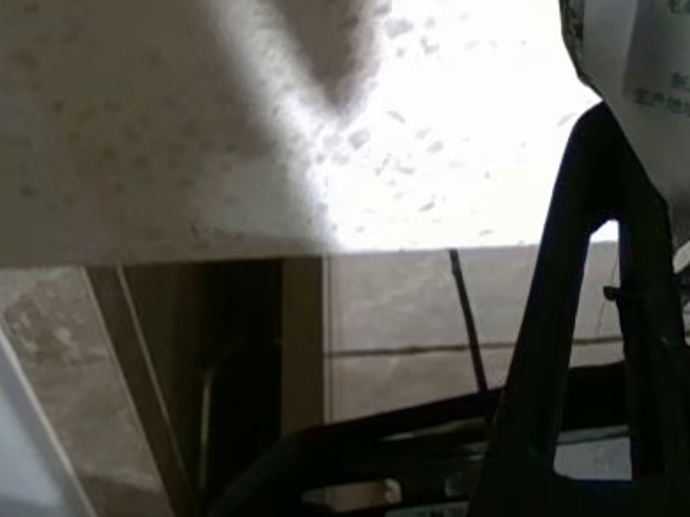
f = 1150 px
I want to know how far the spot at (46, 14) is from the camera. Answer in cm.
Roughly 20.7 centimetres.
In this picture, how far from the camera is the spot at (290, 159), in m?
0.240 metres.
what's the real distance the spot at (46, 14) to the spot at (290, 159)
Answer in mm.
The distance is about 56 millimetres.
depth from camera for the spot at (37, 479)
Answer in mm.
905 millimetres or so.
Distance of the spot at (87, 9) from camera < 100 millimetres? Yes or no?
no
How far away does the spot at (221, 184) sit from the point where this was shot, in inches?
I'd estimate 9.7 inches.
